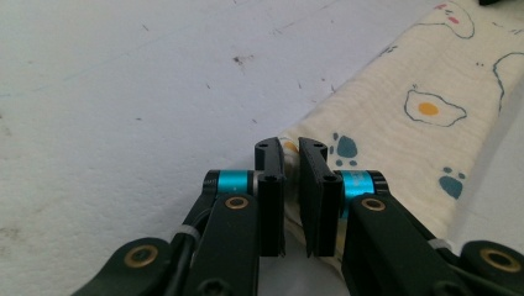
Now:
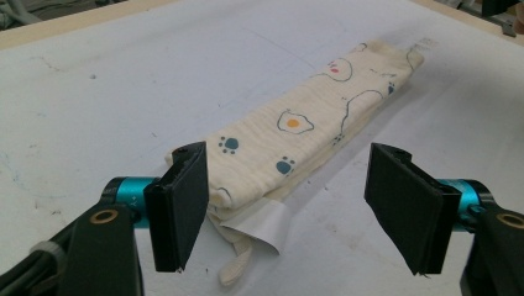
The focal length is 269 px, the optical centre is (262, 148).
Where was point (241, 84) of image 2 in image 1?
out of view
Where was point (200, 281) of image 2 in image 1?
hidden
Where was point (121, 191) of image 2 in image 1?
on the gripper
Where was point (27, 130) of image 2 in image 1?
out of view
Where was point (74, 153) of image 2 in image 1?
[26, 40]
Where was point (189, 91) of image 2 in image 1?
out of view
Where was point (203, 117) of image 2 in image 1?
[213, 13]
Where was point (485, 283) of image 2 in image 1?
on the gripper
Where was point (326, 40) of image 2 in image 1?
out of view
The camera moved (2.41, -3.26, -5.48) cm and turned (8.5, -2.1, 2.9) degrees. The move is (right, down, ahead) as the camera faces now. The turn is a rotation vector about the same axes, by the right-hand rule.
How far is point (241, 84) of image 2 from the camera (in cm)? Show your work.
Match in image 1: out of view, so can't triangulate
Depth ≈ 27.9 cm
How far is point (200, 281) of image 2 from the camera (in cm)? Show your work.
Match in image 1: hidden, so can't triangulate
Depth ≈ 15.8 cm
